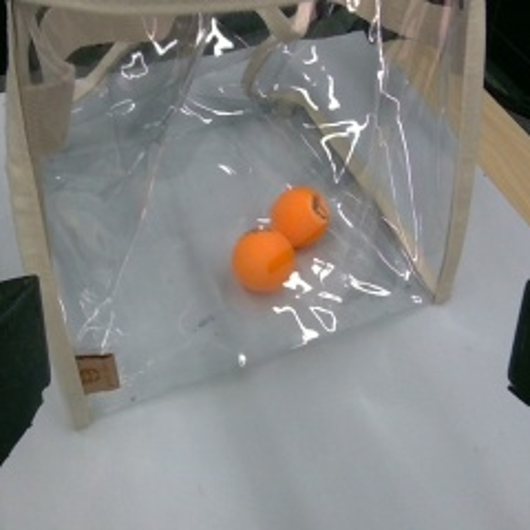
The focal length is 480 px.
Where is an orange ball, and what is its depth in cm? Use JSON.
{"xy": [263, 255], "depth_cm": 30.2}
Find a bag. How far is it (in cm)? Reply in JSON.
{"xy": [197, 109], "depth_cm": 40.1}
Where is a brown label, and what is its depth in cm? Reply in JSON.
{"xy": [96, 367], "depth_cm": 23.2}
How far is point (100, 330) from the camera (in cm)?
29.4
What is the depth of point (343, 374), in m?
0.293
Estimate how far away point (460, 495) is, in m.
0.261
